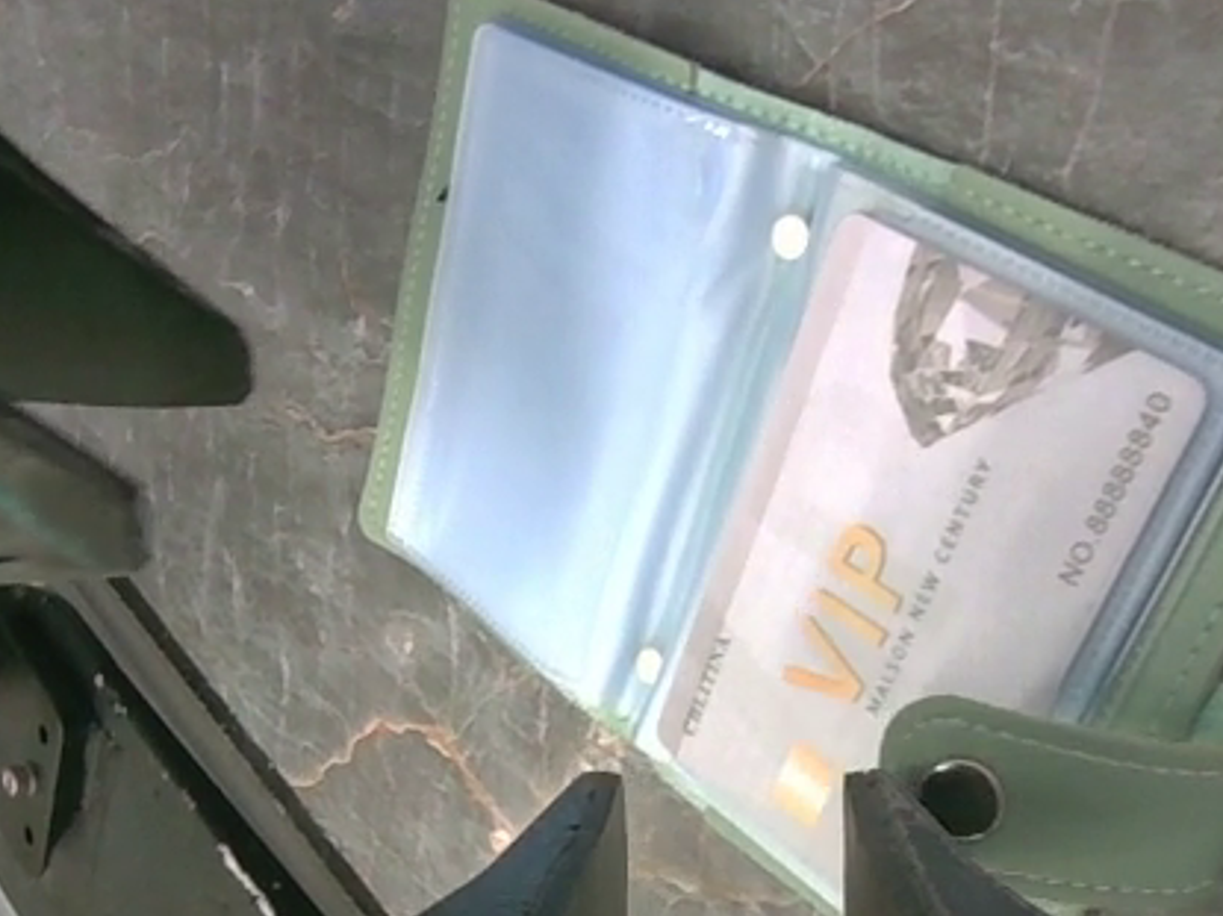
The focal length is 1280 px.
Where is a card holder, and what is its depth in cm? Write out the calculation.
Location: (685, 245)
Opposite edges: (693, 798), (944, 162)
Apparent size = √((944 - 693)² + (798 - 162)²) = 684 px
Real size ≈ 9.8 cm
Distance = focal length × real size / apparent size = 1280 × 9.8 / 684 = 18.3 cm
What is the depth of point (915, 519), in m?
0.165
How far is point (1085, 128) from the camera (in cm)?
15.2
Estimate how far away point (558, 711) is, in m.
0.231
